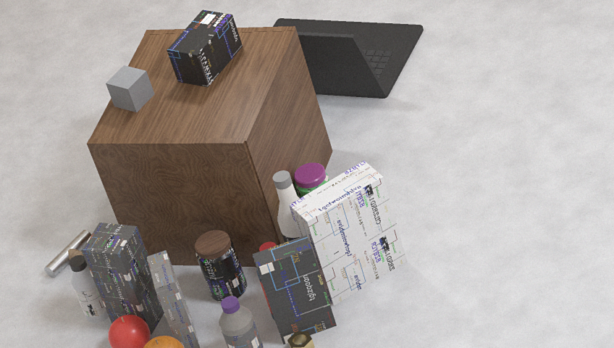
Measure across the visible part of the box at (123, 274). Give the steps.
True size ~ 18.1 cm
Endpoints: (103, 223), (141, 317)
Size in pixels = sqrt((141 - 103)**2 + (317 - 223)**2) = 101 px
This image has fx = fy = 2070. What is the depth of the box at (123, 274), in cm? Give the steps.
Depth = focal length * true size / size in pixels = 2070 * 18.1 / 101 = 371.0 cm
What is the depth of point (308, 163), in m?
3.746
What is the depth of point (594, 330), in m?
3.410
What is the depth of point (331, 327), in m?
3.563
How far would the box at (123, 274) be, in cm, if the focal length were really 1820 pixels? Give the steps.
Depth = focal length * true size / size in pixels = 1820 * 18.1 / 101 = 326.2 cm
